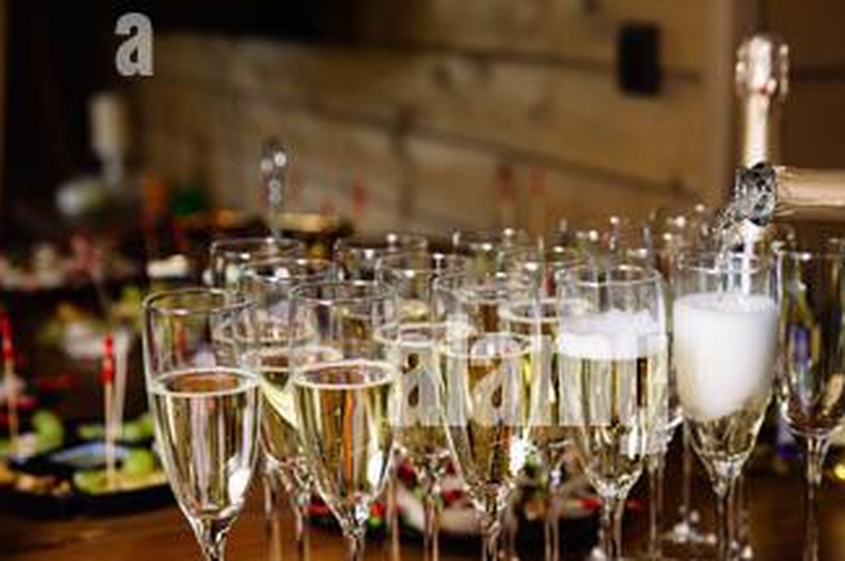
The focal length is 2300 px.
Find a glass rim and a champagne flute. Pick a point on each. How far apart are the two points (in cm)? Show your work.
Glass rim: pixel (607, 276), depth ≈ 117.2 cm
Champagne flute: pixel (206, 486), depth ≈ 111.3 cm
Difference in the image plane ≈ 22.2 cm
Depth difference = 117.2 − 111.3 = 5.9 cm
Total distance = √(difference in the image plane² + depth difference²) = √(22.2² + 5.9²) = 23.0 cm
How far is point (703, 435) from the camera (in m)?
1.223
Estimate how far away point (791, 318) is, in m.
1.219
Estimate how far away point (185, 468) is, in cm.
110.8
